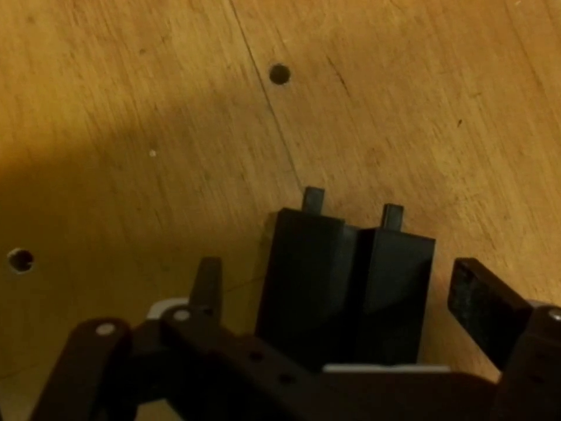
**Question:** Give an estimate of the distance between the point at [137, 146] and the point at [463, 147]. (in millimetres) A rough figure will do. Format: JSON
**Answer:** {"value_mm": 144}

**Question:** distance camera the point at [247, 139]
(in millimetres) A rough figure will do. Format: JSON
**Answer:** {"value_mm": 185}

**Question:** What's the distance from my viewpoint to the point at [463, 147] in millimetres? A rough figure will do. Format: JSON
**Answer:** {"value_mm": 198}

**Question:** What's the spatial distance between the point at [243, 351] and the point at [247, 139] in millimetres? A rough figure will do. Format: JSON
**Answer:** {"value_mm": 111}

**Question:** Next, the distance between the point at [131, 220] and the point at [279, 155]. (in millimetres) A rough figure will do. Format: JSON
**Answer:** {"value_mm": 68}

**Question:** How far away from the viewer does the point at [137, 146] sit in millimetres? A rough figure will do. Format: JSON
**Answer:** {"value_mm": 177}

